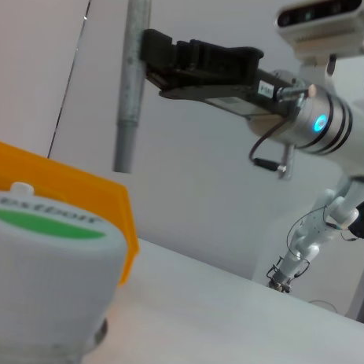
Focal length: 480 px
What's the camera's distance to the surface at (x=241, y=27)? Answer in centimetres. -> Looks like 76.6 cm.
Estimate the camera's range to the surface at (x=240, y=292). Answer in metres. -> Approximately 0.677 m.
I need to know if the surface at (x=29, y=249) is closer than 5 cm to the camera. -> nope
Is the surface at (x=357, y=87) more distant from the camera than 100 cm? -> yep
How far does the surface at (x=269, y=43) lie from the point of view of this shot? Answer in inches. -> I'd say 30.0 in.
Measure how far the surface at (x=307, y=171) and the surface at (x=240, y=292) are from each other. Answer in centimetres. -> About 179.7 cm apart.
